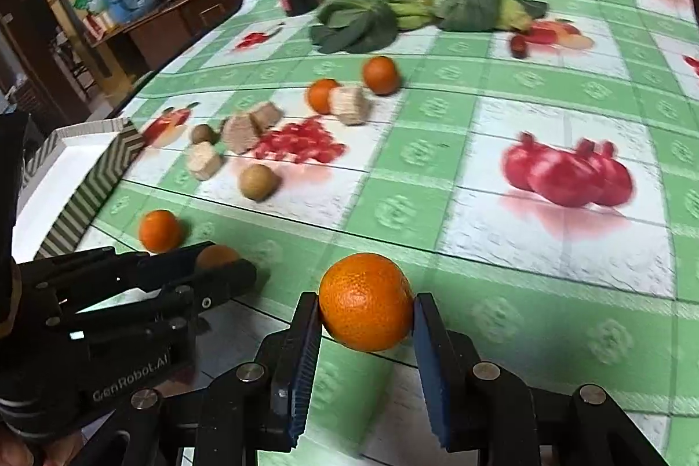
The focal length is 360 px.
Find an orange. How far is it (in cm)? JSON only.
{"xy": [364, 294], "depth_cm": 11.1}
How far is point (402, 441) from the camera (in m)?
0.129
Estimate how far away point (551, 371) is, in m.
0.131
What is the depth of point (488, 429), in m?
0.060
